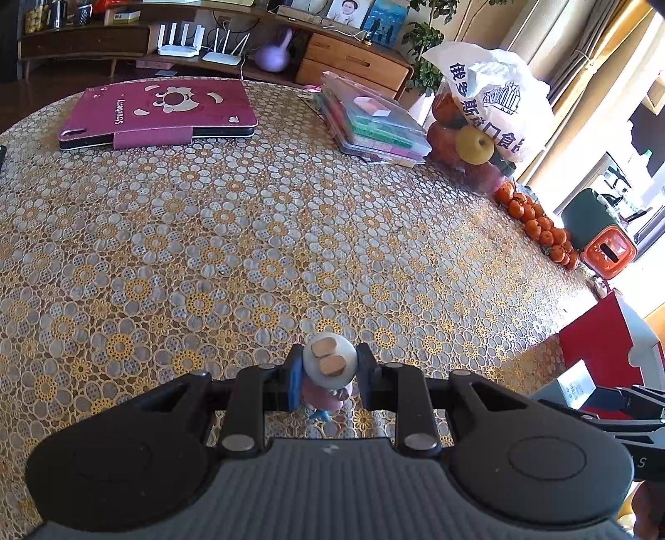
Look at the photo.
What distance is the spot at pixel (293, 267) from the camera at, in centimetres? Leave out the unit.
26.0
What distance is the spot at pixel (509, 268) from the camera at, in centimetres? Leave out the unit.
40.0
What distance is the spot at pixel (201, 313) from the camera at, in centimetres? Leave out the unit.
20.7
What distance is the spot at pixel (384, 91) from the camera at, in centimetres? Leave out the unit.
136.7
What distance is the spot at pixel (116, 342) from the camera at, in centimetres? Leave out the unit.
16.9
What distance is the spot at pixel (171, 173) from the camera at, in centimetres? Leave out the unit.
27.3
